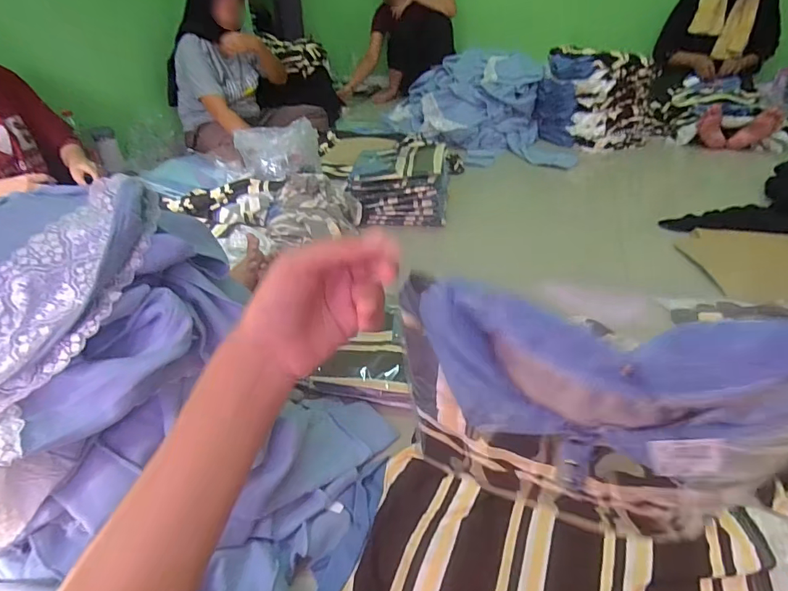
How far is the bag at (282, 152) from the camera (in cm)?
155.2
